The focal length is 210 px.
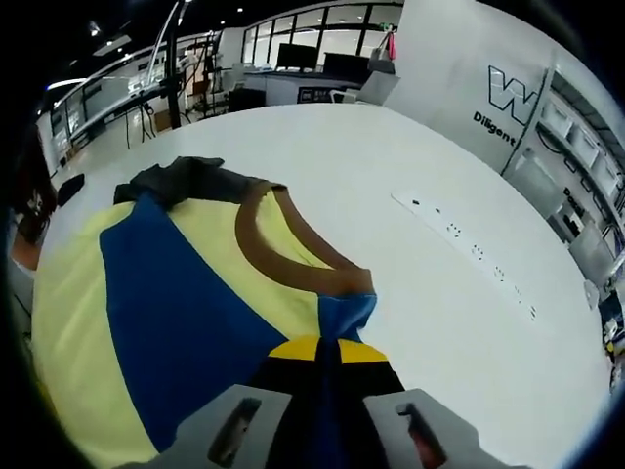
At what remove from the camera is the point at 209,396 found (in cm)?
8.2

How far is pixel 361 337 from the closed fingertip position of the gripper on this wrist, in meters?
0.015

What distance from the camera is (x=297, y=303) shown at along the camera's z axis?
0.129 metres

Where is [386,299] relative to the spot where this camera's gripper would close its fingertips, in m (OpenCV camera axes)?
(0.035, -0.014, 0.020)

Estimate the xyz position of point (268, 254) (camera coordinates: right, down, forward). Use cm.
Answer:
(-4.2, 0.7, 15.0)

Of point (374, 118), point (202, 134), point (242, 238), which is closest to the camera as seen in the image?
point (242, 238)

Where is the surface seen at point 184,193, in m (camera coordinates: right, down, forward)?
(-0.150, -0.055, 0.178)

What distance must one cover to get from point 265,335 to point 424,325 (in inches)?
4.52

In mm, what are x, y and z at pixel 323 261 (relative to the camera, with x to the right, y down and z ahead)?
(-1, 12, 153)

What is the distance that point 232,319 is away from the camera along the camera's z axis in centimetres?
11.6

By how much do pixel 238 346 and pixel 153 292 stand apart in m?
0.080

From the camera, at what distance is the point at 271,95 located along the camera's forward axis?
1.694 m

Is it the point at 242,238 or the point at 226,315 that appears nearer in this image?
the point at 226,315

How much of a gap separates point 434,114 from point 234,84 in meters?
2.574

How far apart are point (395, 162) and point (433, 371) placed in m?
0.306

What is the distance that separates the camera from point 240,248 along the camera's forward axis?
0.497ft

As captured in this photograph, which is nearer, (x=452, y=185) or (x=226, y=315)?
(x=226, y=315)

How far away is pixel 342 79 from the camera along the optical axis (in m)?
1.718

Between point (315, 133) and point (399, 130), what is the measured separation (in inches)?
11.32

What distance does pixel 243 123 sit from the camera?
354mm

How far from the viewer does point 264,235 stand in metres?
0.160

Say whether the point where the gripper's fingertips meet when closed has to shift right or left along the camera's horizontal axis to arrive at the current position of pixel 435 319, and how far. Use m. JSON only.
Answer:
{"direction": "right", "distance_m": 0.077}

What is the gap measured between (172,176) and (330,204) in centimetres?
18.2

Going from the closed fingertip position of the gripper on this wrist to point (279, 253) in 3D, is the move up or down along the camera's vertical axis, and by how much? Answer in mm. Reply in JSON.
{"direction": "up", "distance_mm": 49}

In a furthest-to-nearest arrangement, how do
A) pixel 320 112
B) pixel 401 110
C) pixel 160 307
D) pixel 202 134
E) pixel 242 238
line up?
pixel 401 110 → pixel 320 112 → pixel 202 134 → pixel 242 238 → pixel 160 307

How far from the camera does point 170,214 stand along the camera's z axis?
164 millimetres

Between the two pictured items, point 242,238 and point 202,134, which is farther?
point 202,134
